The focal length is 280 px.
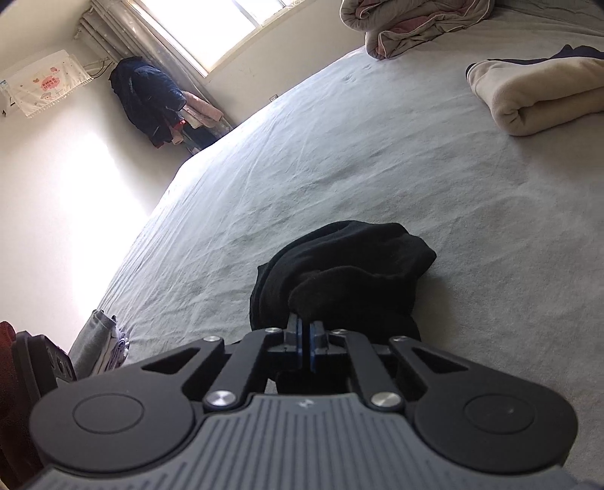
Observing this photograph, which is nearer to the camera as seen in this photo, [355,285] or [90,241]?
[355,285]

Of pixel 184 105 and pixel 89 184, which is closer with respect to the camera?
pixel 89 184

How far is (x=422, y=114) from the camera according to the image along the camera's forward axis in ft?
1.201

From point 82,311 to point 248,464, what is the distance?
2016 millimetres

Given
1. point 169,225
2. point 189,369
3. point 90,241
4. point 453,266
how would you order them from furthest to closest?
point 90,241
point 169,225
point 453,266
point 189,369

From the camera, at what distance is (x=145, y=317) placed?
21.81 inches

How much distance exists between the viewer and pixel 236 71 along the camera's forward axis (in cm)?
211.9

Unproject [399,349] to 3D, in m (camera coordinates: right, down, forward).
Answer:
(0.030, 0.031, 0.080)

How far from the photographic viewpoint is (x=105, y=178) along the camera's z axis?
179.1 cm

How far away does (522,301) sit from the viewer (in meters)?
0.147

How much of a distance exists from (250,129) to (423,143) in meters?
0.995

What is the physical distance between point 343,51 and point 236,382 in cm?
247.1

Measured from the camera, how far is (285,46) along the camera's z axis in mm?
1906

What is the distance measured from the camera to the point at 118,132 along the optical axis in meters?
1.961

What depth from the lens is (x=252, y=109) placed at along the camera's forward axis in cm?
237.8

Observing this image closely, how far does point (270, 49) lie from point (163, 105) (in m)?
1.036

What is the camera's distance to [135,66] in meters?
1.793

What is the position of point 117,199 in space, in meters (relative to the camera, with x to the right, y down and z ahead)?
(-1.485, -0.398, 1.854)

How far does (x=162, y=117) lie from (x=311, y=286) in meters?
2.570

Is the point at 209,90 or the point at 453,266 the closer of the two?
the point at 453,266

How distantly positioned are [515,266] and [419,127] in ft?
0.866

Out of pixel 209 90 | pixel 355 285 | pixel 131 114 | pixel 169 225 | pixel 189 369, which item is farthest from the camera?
pixel 209 90

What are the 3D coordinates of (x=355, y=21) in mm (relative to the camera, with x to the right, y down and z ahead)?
(153, -680, 618)
